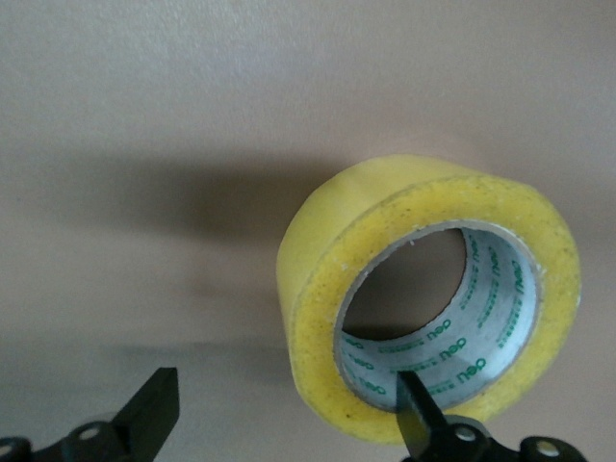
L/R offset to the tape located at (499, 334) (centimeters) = right: 8.7
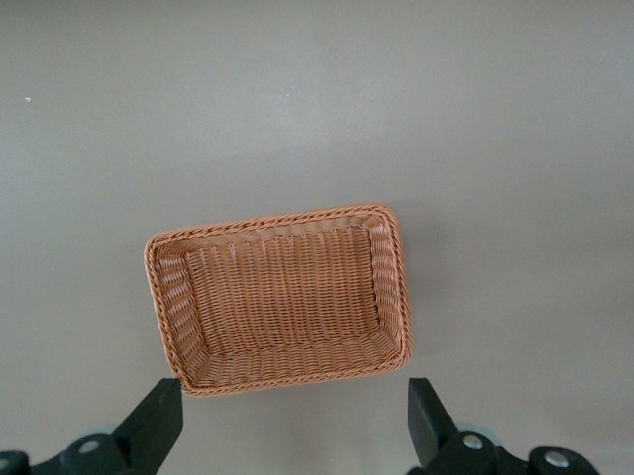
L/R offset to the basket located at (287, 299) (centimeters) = left: 3.9
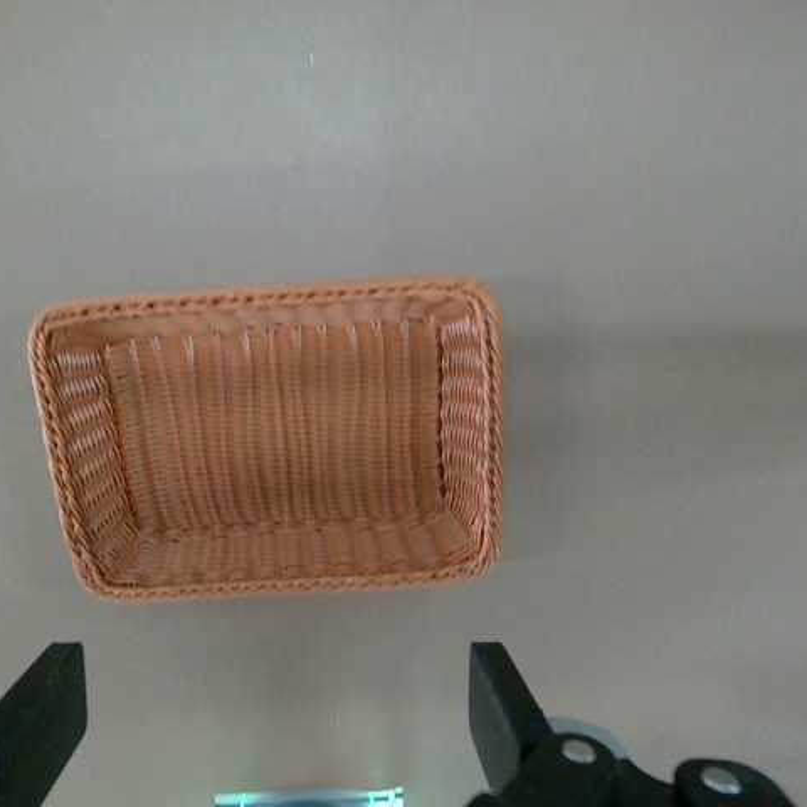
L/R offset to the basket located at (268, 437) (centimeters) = left: 3.3
